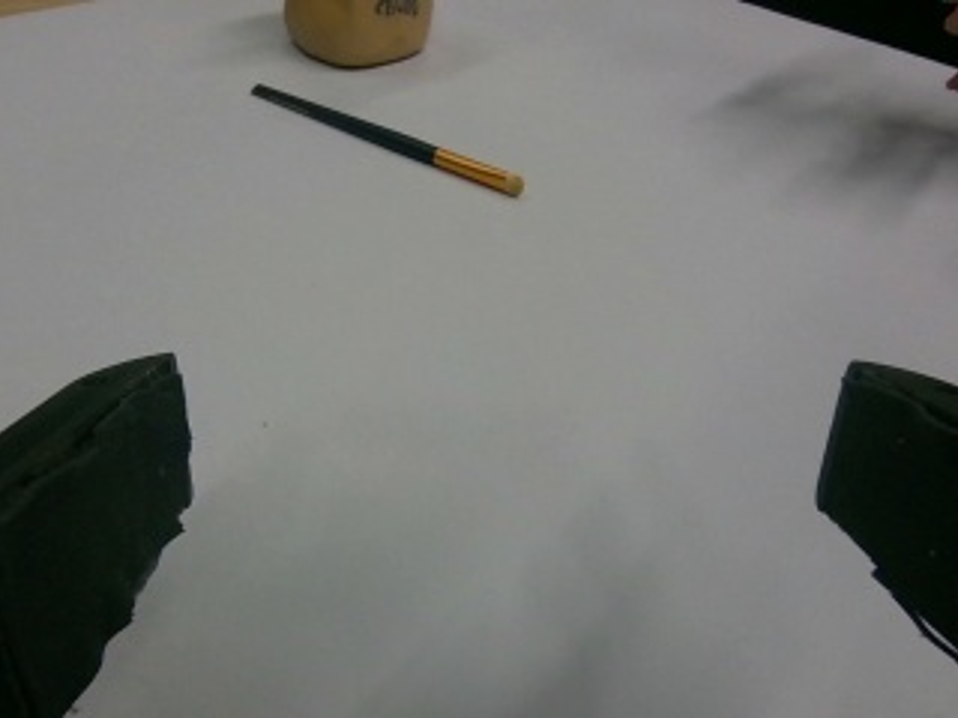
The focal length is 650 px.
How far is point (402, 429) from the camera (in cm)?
18.7
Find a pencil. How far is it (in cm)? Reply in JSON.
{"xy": [405, 145], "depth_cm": 29.7}
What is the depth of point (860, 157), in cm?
35.8
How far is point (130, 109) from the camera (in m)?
0.30
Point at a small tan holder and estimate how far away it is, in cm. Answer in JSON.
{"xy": [357, 34], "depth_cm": 34.6}
